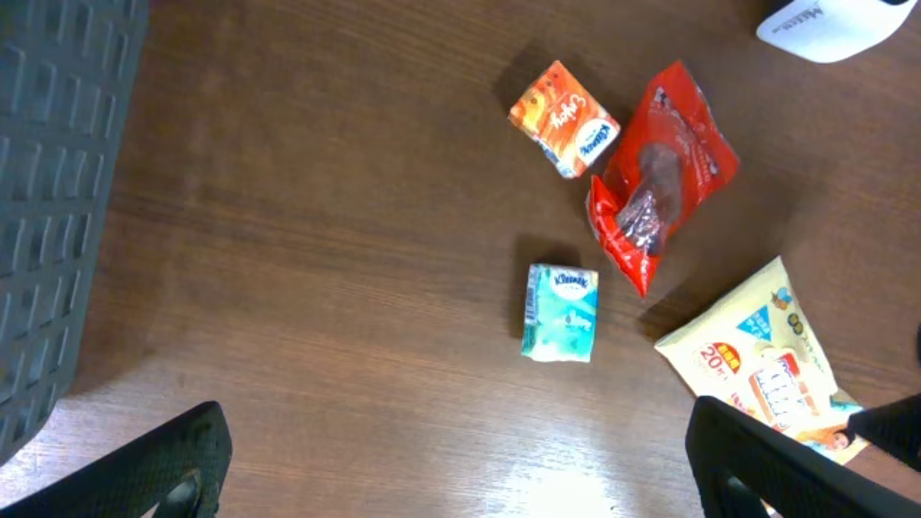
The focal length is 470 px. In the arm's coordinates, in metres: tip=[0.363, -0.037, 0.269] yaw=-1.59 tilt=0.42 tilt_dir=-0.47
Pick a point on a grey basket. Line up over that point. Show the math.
Grey basket: at (72, 41)
Spot straight below the gripper: (393, 274)
Gap right in the picture ~ -0.167 m
Gap up in the picture ~ 0.132 m
Picture right, in the arm's axes = (cos(yaw), sin(yaw)) = (cos(-1.59), sin(-1.59)) = (-0.019, -1.000)
Picture up, in the arm's axes = (-sin(yaw), cos(yaw)) = (1.000, -0.019)
Move = gap right * picture right + gap up * picture up = -0.167 * (-0.019, -1.000) + 0.132 * (1.000, -0.019) = (0.135, 0.164) m
New position = tip + move = (0.363, -0.037) + (0.135, 0.164) = (0.498, 0.127) m
Distance to move = sqrt(0.135**2 + 0.164**2) = 0.212 m
Lined up before moving (within 0.02 m)? 0.212 >= 0.02, so no
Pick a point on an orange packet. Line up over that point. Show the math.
Orange packet: at (557, 114)
Spot straight below the gripper: (393, 274)
Gap right in the picture ~ 0.121 m
Gap up in the picture ~ 0.123 m
Picture right, in the arm's axes = (cos(yaw), sin(yaw)) = (cos(-1.59), sin(-1.59)) = (-0.019, -1.000)
Picture up, in the arm's axes = (-sin(yaw), cos(yaw)) = (1.000, -0.019)
Move = gap right * picture right + gap up * picture up = 0.121 * (-0.019, -1.000) + 0.123 * (1.000, -0.019) = (0.121, -0.123) m
New position = tip + move = (0.363, -0.037) + (0.121, -0.123) = (0.484, -0.160) m
Distance to move = sqrt(0.121**2 + (-0.123)**2) = 0.173 m
Lined up before moving (within 0.02 m)? 0.173 >= 0.02, so no
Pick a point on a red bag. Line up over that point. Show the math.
Red bag: at (672, 164)
Spot straight below the gripper: (393, 274)
Gap right in the picture ~ 0.216 m
Gap up in the picture ~ 0.088 m
Picture right, in the arm's axes = (cos(yaw), sin(yaw)) = (cos(-1.59), sin(-1.59)) = (-0.019, -1.000)
Picture up, in the arm's axes = (-sin(yaw), cos(yaw)) = (1.000, -0.019)
Move = gap right * picture right + gap up * picture up = 0.216 * (-0.019, -1.000) + 0.088 * (1.000, -0.019) = (0.084, -0.218) m
New position = tip + move = (0.363, -0.037) + (0.084, -0.218) = (0.447, -0.255) m
Distance to move = sqrt(0.084**2 + (-0.218)**2) = 0.234 m
Lined up before moving (within 0.02 m)? 0.234 >= 0.02, so no
